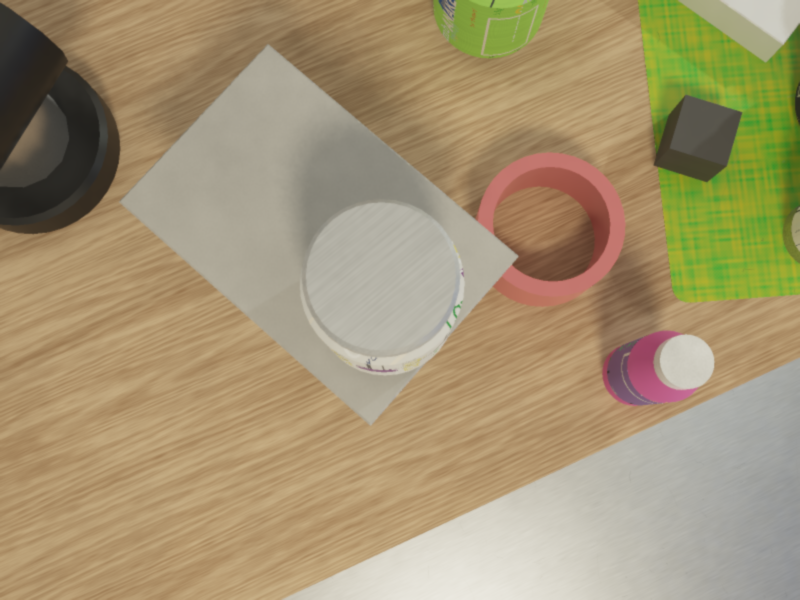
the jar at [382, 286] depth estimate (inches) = 14.7
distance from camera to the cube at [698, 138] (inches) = 23.4
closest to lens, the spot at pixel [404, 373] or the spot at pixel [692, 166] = spot at pixel [404, 373]
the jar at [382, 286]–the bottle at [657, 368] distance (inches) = 8.1
